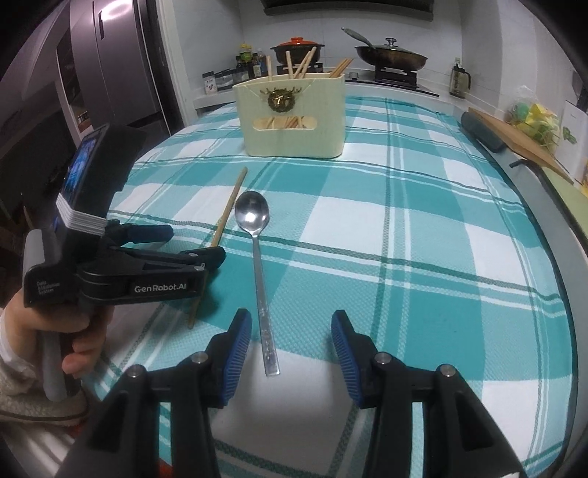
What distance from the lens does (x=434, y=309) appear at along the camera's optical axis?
144 millimetres

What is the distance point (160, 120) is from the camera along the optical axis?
2.620 feet

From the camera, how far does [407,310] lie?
14.8 cm

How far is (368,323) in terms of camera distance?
5.76 inches

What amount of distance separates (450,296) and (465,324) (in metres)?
0.027

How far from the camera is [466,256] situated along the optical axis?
0.169m

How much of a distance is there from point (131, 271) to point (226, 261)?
10.0cm

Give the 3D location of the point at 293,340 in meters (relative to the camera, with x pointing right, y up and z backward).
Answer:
(0.002, -0.058, -0.145)

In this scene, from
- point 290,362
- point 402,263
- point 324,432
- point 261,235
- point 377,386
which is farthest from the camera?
point 261,235

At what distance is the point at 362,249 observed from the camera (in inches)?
7.53

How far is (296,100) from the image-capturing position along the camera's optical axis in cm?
24.8

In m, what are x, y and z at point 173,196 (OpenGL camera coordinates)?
(-0.170, 0.084, -0.291)

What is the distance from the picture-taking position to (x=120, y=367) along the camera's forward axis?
128 millimetres

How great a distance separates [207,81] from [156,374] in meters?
1.066

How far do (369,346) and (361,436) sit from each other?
0.222 feet

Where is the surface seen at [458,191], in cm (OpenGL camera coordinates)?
(22.7, 8.5, -23.5)

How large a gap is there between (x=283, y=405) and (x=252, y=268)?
0.112 metres

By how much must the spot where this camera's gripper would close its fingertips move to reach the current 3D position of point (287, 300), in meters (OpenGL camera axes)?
(-0.003, 0.002, -0.037)

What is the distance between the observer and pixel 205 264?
17.6cm

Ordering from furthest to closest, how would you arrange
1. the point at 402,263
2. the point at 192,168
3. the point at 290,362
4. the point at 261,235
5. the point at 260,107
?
the point at 192,168 → the point at 260,107 → the point at 261,235 → the point at 402,263 → the point at 290,362

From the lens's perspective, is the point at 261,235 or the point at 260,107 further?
the point at 260,107

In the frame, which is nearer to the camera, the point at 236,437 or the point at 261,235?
the point at 236,437

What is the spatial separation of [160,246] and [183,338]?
11.8 centimetres

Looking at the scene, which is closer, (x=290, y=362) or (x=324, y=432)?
(x=324, y=432)

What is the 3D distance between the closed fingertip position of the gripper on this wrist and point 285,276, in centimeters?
5.5

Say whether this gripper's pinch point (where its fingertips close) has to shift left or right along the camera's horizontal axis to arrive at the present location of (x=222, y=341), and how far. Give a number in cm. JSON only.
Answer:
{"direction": "left", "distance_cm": 3.1}

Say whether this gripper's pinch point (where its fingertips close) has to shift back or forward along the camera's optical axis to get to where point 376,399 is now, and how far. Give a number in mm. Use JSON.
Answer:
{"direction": "back", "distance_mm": 65}
